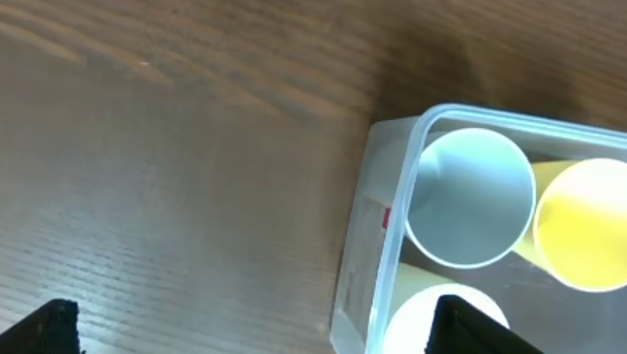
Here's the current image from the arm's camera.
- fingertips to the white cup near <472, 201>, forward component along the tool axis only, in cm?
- 20.6 centimeters
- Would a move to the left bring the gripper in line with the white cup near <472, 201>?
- nope
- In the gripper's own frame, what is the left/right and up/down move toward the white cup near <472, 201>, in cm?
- right 14.4 centimeters and down 10.6 centimeters
